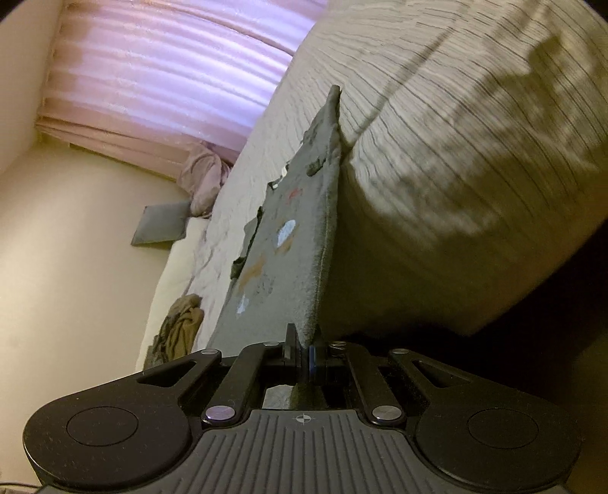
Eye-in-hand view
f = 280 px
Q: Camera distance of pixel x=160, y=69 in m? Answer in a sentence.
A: The depth is 1.50 metres.
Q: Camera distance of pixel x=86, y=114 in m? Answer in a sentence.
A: The depth is 1.49 metres.
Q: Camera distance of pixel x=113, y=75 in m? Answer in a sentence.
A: The depth is 1.41 metres.
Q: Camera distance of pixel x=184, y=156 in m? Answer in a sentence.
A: The depth is 2.02 metres.
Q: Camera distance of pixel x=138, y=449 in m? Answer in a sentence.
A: The depth is 0.04 metres.
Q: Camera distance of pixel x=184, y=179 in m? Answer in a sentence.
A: The depth is 1.99 metres.
